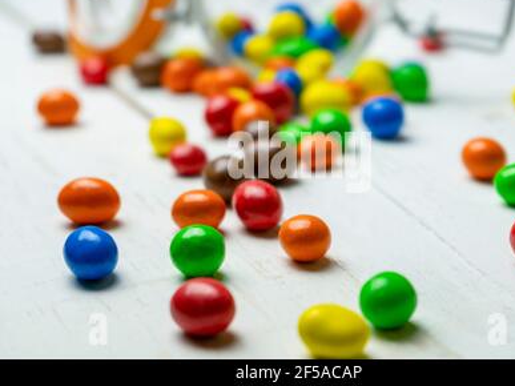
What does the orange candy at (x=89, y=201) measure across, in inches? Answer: around 0.5 in
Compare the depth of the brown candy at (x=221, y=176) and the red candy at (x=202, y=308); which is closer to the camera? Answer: the red candy
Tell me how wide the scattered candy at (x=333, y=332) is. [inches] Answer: around 0.5 in
